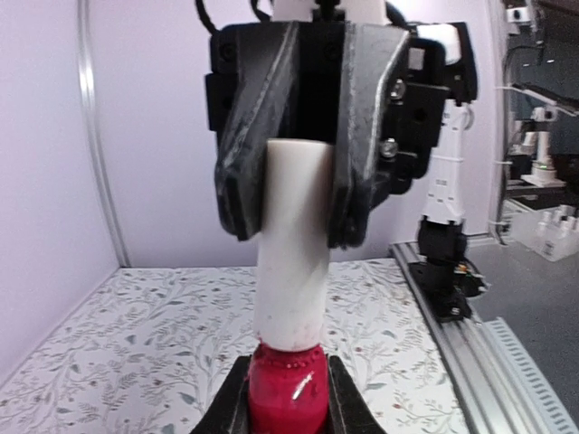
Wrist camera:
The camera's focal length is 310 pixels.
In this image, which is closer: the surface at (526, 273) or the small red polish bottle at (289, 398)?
The small red polish bottle at (289, 398)

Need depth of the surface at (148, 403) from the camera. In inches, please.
13.3 in

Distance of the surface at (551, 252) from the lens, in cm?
52.7 cm

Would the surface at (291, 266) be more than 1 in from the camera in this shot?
Yes

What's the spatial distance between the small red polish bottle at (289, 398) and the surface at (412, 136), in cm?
10.7 cm

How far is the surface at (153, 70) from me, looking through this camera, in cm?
64.3 cm

